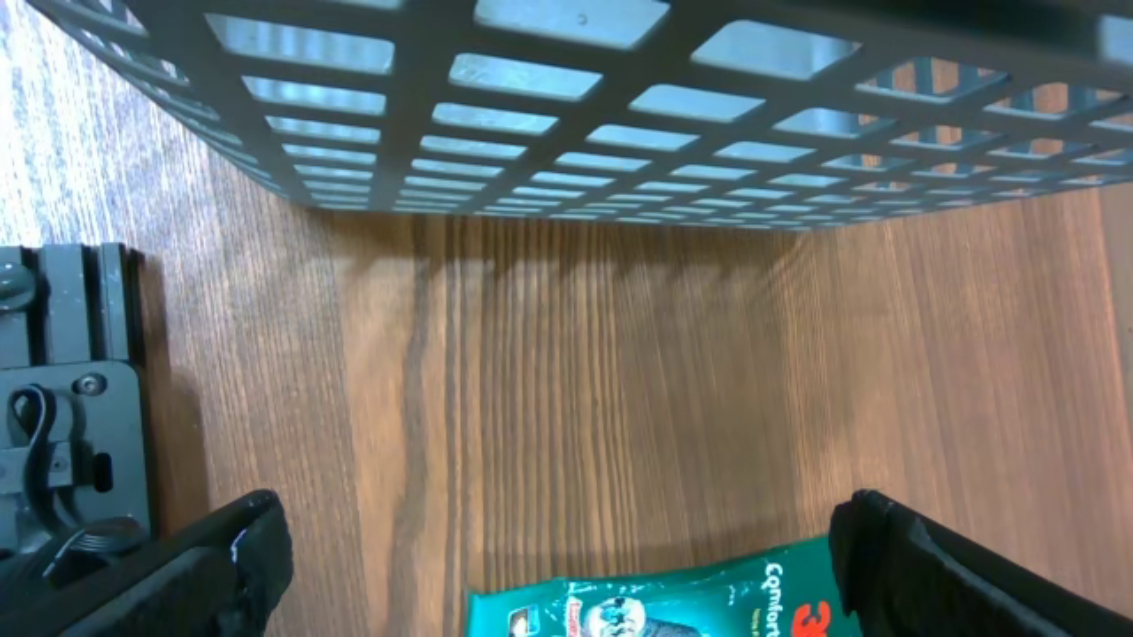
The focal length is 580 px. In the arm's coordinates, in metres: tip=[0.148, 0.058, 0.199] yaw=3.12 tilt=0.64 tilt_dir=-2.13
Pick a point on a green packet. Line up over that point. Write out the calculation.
Green packet: pixel (762, 595)
Where the gripper would land: (413, 415)
Offset right in the picture ~ 0.205 m
Offset up in the picture ~ -0.110 m
Picture right, in the arm's axes = (cos(yaw), sin(yaw)) = (cos(3.12), sin(3.12)) = (-1.000, 0.022)
Picture up, in the arm's axes = (-sin(yaw), cos(yaw)) = (-0.022, -1.000)
Move = offset right * picture right + offset up * picture up = 0.205 * (-1.000, 0.022) + (-0.110) * (-0.022, -1.000) = (-0.203, 0.115) m
Goal = tip + move = (0.148, 0.058) + (-0.203, 0.115) = (-0.055, 0.173) m
Length of the move = sqrt((-0.203)**2 + 0.115**2) = 0.233 m
Lined up before moving (within 0.02 m)? 0.233 >= 0.02, so no
